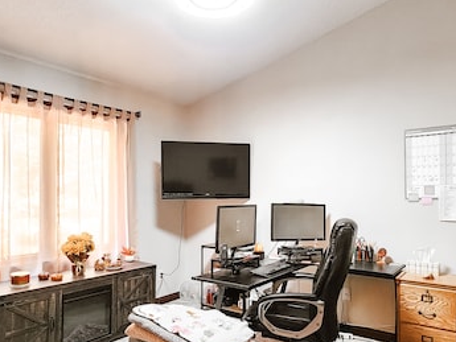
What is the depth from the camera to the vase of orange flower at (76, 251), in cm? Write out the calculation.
Opposite edges: (77, 233), (77, 277)
True size parallel to the image plane ~ 37.7 cm
Size in pixels = 277 - 233 = 44 px
Focal length ~ 370 px
Depth = focal length * true size / size in pixels = 370 * 37.7 / 44 = 317.0 cm
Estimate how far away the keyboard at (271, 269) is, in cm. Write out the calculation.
Opposite edges: (254, 274), (288, 263)
True size parallel to the image plane ~ 30.1 cm
Size in pixels = sqrt((288 - 254)**2 + (274 - 263)**2) = 36 px
Depth = focal length * true size / size in pixels = 370 * 30.1 / 36 = 309.4 cm
